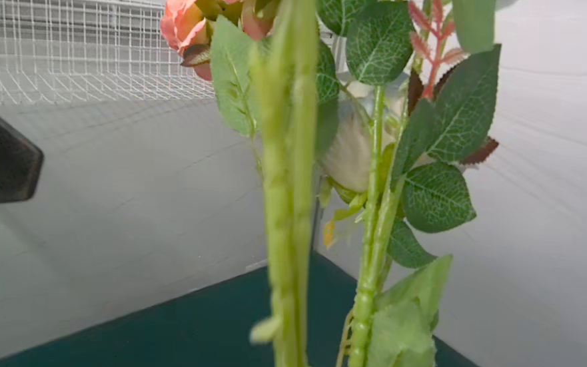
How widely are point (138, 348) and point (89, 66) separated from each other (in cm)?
35.5

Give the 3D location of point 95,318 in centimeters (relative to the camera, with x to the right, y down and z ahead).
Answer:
(-29.2, 18.6, 66.1)

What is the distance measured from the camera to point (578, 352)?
57.9cm

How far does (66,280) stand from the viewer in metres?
0.614

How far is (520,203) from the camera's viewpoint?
0.611 meters

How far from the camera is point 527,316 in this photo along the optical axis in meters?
0.626

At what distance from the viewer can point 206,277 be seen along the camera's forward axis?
78.1cm

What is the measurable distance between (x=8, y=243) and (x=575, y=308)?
716 mm

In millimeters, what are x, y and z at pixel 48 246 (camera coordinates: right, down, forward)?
(-319, 77, 585)

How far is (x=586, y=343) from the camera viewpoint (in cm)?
57.1

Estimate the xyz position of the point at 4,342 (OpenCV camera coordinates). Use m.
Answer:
(-0.376, 0.193, 0.583)

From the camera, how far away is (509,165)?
0.615 m

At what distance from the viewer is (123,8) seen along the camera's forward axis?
1.829ft

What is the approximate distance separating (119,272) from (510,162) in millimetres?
576

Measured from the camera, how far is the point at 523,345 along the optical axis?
63.4 cm
